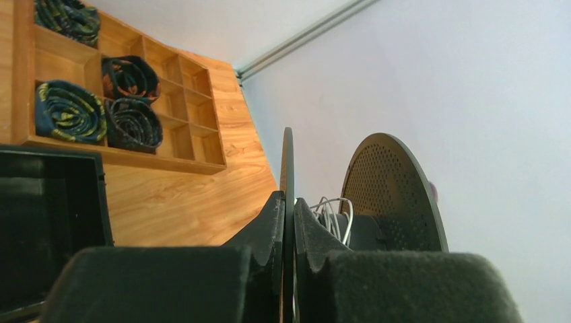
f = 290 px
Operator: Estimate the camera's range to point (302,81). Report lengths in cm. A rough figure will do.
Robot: roughly 90 cm
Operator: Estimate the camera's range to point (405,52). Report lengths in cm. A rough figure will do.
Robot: roughly 76 cm
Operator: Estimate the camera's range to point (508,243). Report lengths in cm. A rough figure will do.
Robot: roughly 71 cm
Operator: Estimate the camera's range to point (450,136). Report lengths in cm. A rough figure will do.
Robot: roughly 74 cm
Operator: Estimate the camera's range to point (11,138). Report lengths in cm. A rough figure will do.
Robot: roughly 36 cm
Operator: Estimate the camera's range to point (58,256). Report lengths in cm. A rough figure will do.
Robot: roughly 36 cm
